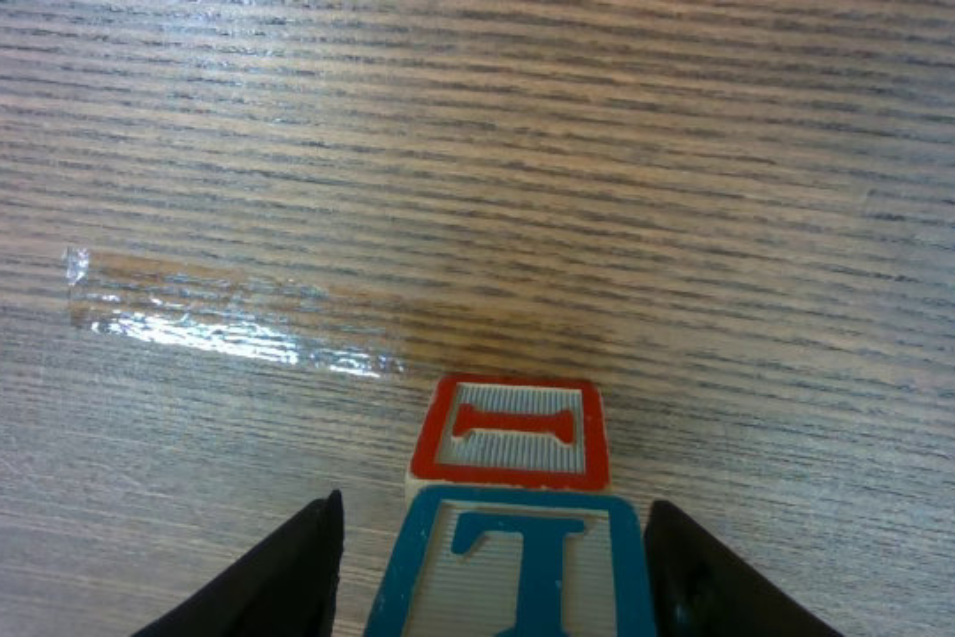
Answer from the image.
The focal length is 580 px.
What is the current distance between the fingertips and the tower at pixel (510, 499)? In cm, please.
2.1
